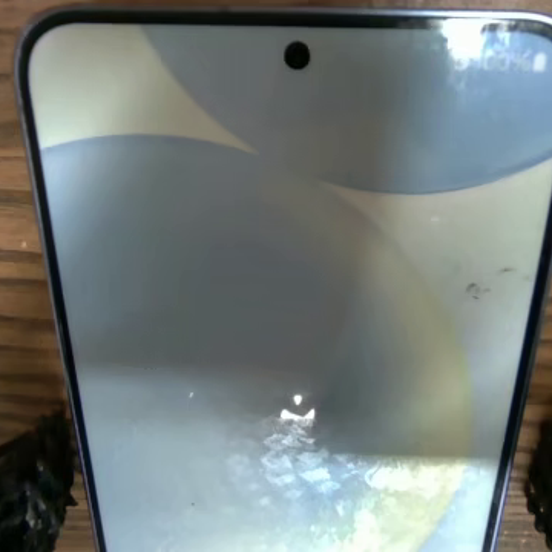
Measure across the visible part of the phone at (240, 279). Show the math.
Actual size ≈ 7.8 cm
Endpoints: (49, 279), (548, 279)
Apparent size = 548 - 49 = 499 px
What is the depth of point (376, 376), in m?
0.082
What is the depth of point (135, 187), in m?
0.072
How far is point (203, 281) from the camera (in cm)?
7.7
